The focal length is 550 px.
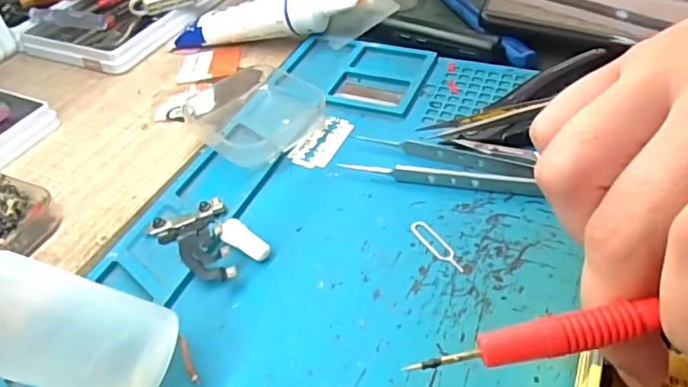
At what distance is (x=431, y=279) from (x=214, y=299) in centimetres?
8.8

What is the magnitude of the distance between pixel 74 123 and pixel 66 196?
0.071 meters

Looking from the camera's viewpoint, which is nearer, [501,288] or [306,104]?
[501,288]

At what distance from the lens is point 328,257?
23.4 centimetres

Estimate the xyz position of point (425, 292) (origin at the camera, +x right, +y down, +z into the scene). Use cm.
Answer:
(3.2, 3.9, 21.7)

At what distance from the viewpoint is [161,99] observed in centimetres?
33.7

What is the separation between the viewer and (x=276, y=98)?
0.315 m

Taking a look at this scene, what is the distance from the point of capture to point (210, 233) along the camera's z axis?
24.0 centimetres

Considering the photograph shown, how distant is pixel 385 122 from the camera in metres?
0.299

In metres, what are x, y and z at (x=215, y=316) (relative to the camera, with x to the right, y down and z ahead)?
(-0.050, 0.048, 0.213)

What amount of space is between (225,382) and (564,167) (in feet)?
0.440

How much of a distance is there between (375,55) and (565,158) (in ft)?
0.735

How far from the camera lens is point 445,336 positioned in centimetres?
20.3

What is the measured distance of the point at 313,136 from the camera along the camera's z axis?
293 millimetres

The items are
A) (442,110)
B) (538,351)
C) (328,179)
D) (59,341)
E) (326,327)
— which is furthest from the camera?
(442,110)

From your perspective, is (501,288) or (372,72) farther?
(372,72)

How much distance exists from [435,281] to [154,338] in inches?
4.24

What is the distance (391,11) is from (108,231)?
0.732 feet

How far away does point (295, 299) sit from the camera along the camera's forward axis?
0.220 metres

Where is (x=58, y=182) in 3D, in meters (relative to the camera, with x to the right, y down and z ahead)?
(-0.151, -0.006, 0.290)

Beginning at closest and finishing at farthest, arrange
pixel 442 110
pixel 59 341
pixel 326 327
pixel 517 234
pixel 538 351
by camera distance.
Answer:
pixel 538 351 < pixel 59 341 < pixel 326 327 < pixel 517 234 < pixel 442 110

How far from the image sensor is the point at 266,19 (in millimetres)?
357

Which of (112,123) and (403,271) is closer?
(403,271)
